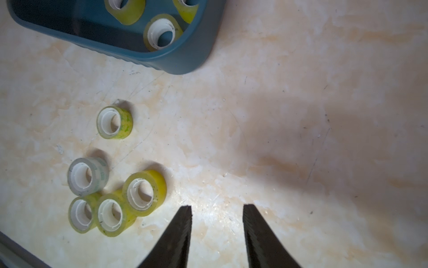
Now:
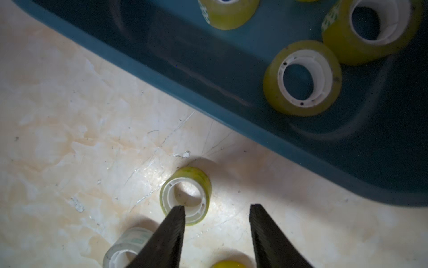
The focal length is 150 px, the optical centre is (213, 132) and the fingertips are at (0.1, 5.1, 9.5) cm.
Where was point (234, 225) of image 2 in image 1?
[148, 142]
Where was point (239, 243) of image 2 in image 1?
[153, 154]
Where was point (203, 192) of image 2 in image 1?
[119, 116]
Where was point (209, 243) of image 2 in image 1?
[134, 159]
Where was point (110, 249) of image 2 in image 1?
[72, 164]
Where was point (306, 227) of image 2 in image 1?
[192, 134]
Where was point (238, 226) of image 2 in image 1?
[151, 143]
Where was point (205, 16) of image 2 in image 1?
[118, 20]
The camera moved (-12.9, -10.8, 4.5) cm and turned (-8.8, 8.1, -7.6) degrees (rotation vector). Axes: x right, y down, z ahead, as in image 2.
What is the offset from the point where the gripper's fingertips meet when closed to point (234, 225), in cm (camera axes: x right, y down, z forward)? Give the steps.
In image 1: (148, 142)
Lens distortion: small
Corrected for the turn = (148, 142) rotated by (8.8, -8.1, 7.6) degrees = (121, 108)
Disparity in y = 108 - 225 = -117 px
Pixels from centre = 108 - 132 = -24 px
Depth = (focal length * move down - pixels from centre * move ahead) / disparity = (150 * (-10.8) - (-24) * 4.5) / (-117) = (-1620 - (-108)) / (-117) = -1512 / (-117) = 12.9 cm
Right of the camera ~ 1.8 cm
Down from the camera ~ 7.4 cm
Offset = (right, down, depth) - fingertips = (1.8, 7.4, 12.9) - (0.1, 5.1, 9.5) = (1.7, 2.3, 3.4) cm
Between the fingers? no
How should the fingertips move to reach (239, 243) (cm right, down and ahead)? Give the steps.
In image 1: (153, 154)
Lens distortion: small
Corrected for the turn = (153, 154) rotated by (8.8, -8.1, 7.6) degrees = (126, 121)
Disparity in y = 121 - 243 = -122 px
Pixels from centre = 121 - 132 = -11 px
Depth = (focal length * move down - pixels from centre * move ahead) / disparity = (150 * (-10.8) - (-11) * 4.5) / (-122) = (-1620 - (-49.5)) / (-122) = -1570.5 / (-122) = 12.9 cm
Right of the camera ~ 2.2 cm
Down from the camera ~ 8.9 cm
Offset = (right, down, depth) - fingertips = (2.2, 8.9, 12.9) - (0.1, 5.1, 9.5) = (2.1, 3.8, 3.4) cm
Between the fingers? no
